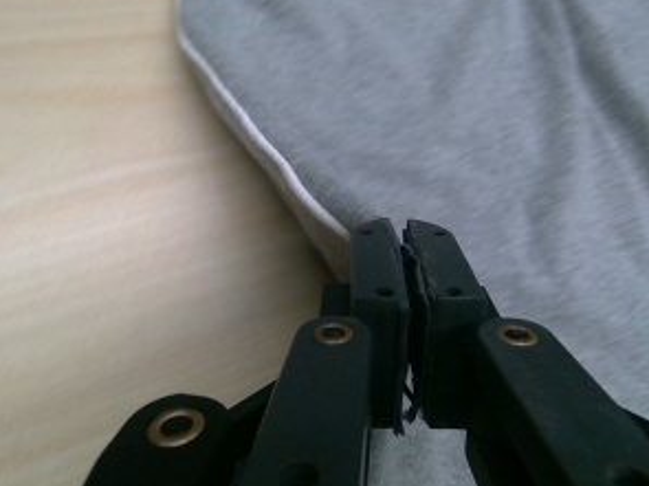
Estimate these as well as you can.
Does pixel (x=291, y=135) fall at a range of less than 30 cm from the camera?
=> Yes
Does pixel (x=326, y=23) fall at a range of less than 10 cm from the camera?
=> No
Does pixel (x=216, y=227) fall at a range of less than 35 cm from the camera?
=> Yes
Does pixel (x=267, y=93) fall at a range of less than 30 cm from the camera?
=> Yes
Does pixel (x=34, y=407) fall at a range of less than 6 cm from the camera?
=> No
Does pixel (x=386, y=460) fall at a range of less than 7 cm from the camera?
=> No
